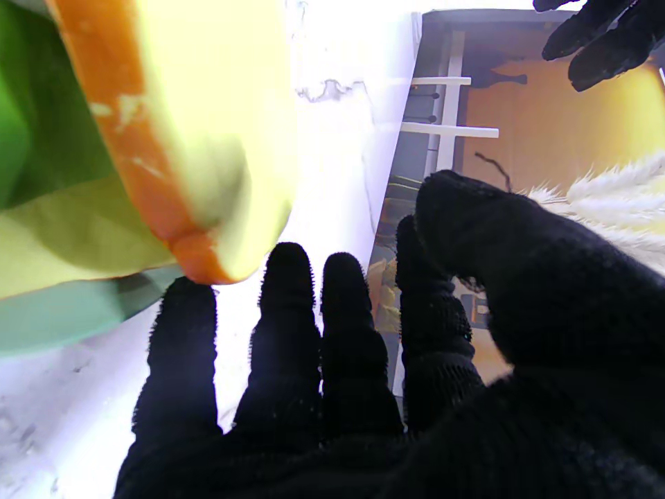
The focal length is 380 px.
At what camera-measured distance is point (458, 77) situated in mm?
751

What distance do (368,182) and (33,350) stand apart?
44.3cm

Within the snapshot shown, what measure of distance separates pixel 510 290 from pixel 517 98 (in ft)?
2.503

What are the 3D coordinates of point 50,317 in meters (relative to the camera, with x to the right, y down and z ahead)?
(-0.092, 0.022, 0.126)

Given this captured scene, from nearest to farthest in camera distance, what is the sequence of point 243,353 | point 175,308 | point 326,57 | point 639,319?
point 639,319, point 175,308, point 243,353, point 326,57

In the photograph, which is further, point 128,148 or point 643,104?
point 643,104

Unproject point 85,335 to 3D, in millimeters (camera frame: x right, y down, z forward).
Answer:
(-91, 32, 141)

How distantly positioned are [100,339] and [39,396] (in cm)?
2.6

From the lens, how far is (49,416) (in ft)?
0.429

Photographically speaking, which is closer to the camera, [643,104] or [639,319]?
[639,319]

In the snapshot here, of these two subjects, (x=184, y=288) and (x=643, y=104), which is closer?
(x=184, y=288)

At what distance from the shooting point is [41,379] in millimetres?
127

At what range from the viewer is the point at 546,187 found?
588 millimetres

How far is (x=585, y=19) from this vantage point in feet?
0.706

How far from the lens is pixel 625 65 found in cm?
17.2

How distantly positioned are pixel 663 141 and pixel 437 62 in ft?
1.411

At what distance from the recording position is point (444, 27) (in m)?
0.833

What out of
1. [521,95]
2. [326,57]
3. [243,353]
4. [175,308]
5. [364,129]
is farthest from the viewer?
[521,95]

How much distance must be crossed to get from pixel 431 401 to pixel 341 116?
338 mm

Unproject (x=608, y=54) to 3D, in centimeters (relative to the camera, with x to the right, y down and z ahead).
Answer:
(13.2, -9.3, 17.4)

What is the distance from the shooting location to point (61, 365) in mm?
134

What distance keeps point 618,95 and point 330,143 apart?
0.589 metres

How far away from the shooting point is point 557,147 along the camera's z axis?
2.028 feet
